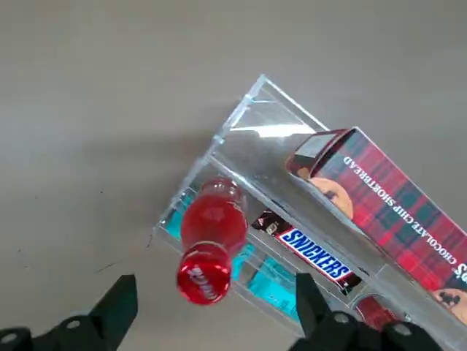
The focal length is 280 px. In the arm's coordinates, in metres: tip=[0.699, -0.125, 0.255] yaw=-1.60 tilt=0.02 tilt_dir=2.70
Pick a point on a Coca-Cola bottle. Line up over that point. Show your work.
Coca-Cola bottle: pixel (209, 235)
Where the gripper would land: (218, 275)
Error right in the picture ≈ -0.007 m
Error up in the picture ≈ 0.014 m
Picture right, in the arm's axes = (cos(yaw), sin(yaw)) = (cos(-1.60), sin(-1.60)) = (-0.029, -1.000)
Picture up, in the arm's axes = (-sin(yaw), cos(yaw)) = (1.000, -0.029)
Move = error right × picture right + error up × picture up = -0.007 × (-0.029, -1.000) + 0.014 × (1.000, -0.029) = (0.014, 0.007) m
Target = tip + move = (0.699, -0.125) + (0.014, 0.007) = (0.713, -0.118) m
Distance to move = √(0.014² + 0.007²) = 0.016 m
Already lined up (within 0.02 m)? 0.016 < 0.02, so yes
